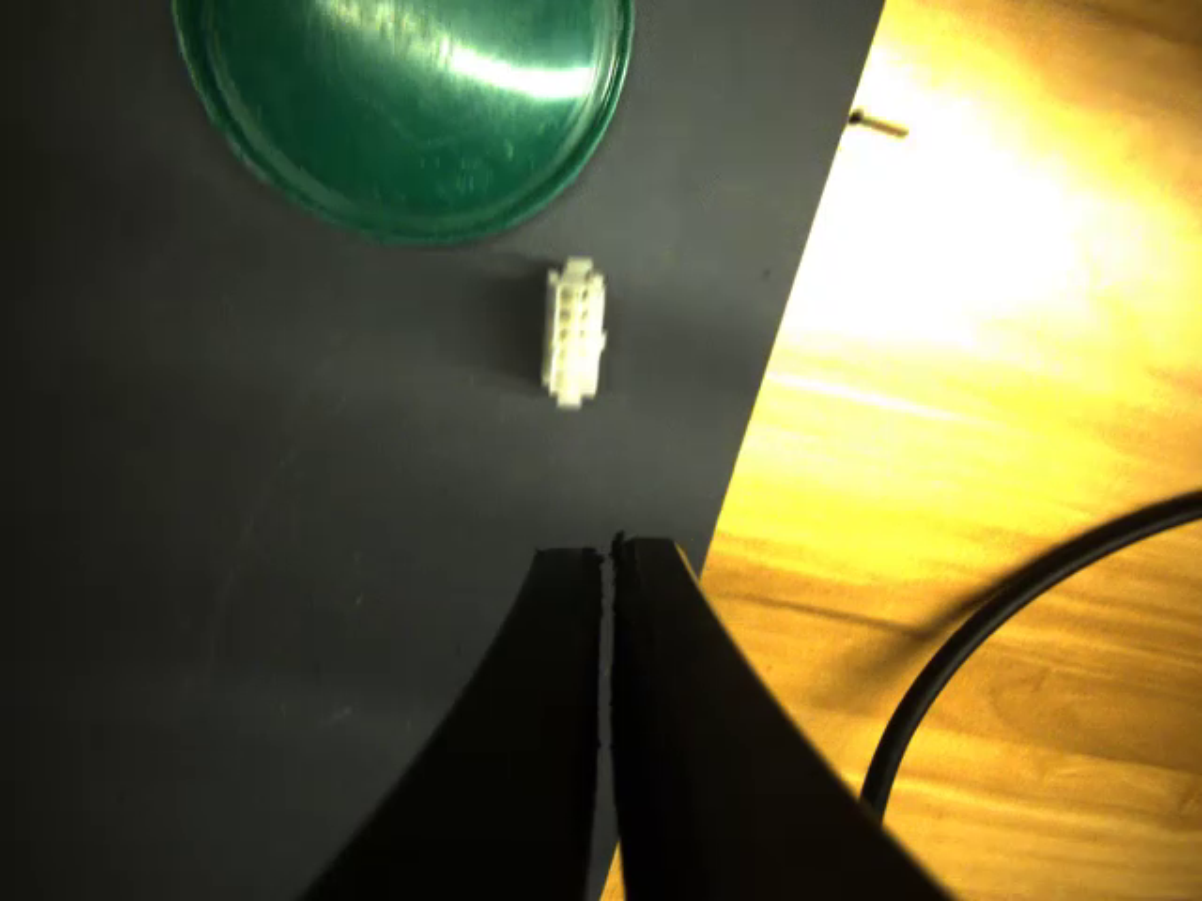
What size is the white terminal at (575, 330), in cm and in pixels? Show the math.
True size ≈ 3.1 cm
Edges: (571, 408), (580, 258)
Size in the image = √((580 − 571)² + (408 − 258)²) = 150 px
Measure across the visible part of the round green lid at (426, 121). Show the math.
True size ≈ 7.5 cm
Edges: (215, 121), (607, 121)
Size in the image = 607 − 215 = 392 px
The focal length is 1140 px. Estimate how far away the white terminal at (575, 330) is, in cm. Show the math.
Depth = focal length × true size ÷ size in the image = 1140 × 3.1 ÷ 150 = 23.6 cm
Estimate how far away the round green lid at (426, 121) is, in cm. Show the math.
Depth = focal length × true size ÷ size in the image = 1140 × 7.5 ÷ 392 = 21.8 cm
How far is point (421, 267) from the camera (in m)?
0.233
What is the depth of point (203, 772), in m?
0.257
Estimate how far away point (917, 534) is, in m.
0.267
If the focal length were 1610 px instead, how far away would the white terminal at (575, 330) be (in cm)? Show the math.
Depth = focal length × true size ÷ size in the image = 1610 × 3.1 ÷ 150 = 33.3 cm
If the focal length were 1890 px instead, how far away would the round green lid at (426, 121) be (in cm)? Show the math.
Depth = focal length × true size ÷ size in the image = 1890 × 7.5 ÷ 392 = 36.2 cm
